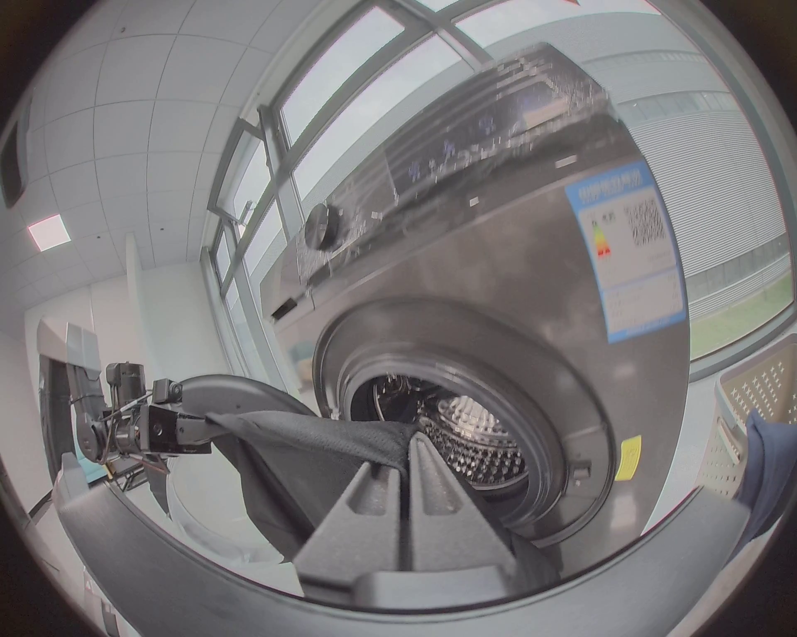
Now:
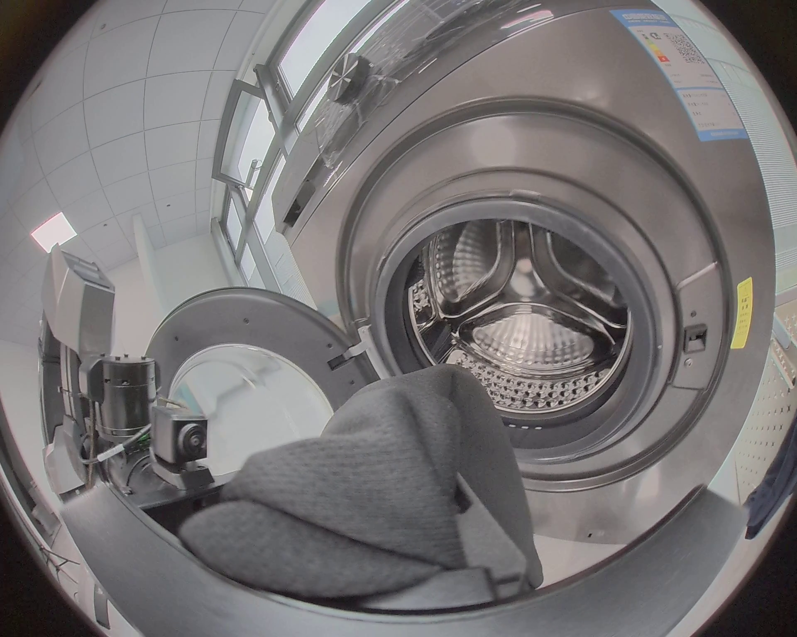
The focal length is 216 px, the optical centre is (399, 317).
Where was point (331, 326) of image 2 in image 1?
[307, 411]
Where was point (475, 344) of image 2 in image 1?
[439, 413]
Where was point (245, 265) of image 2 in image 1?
[229, 298]
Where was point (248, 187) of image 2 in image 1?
[241, 224]
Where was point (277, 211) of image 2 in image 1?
[266, 306]
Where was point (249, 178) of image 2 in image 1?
[242, 216]
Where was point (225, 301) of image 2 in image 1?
[220, 388]
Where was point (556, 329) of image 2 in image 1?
hidden
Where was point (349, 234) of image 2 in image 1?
[323, 348]
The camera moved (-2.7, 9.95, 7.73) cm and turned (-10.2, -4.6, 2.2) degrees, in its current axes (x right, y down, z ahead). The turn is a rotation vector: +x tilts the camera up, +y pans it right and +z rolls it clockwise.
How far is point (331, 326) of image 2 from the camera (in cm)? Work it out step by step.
In image 1: (307, 411)
Lens distortion: too large to triangulate
Depth ≈ 31.6 cm
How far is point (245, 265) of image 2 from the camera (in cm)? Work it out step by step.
In image 1: (229, 298)
Lens distortion: too large to triangulate
Depth ≈ 298.4 cm
